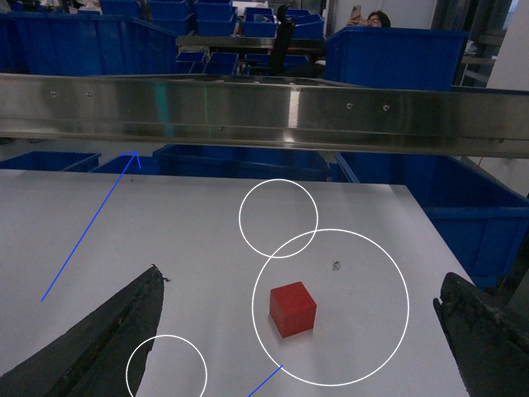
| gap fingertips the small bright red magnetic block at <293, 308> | 0.226 m |
